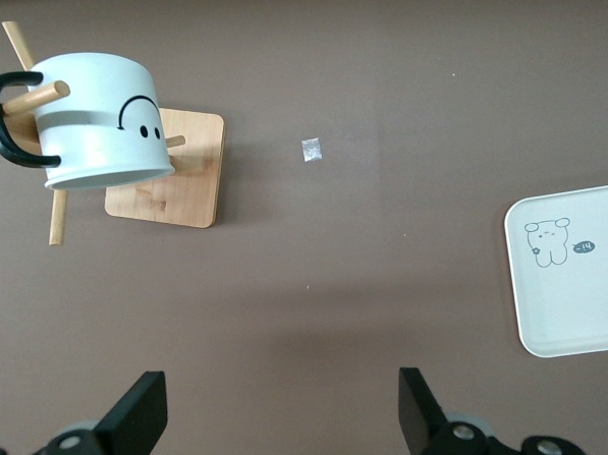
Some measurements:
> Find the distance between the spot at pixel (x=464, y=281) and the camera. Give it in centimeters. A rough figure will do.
Approximately 54 centimeters
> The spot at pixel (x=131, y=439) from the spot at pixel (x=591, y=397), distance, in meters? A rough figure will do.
Approximately 0.63 meters
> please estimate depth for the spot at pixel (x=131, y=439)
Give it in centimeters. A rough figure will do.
Approximately 12 centimeters
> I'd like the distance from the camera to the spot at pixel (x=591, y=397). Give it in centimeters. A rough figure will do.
Approximately 53 centimeters
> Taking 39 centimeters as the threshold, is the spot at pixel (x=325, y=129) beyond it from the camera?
Yes
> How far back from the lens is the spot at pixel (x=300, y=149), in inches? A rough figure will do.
Approximately 22 inches
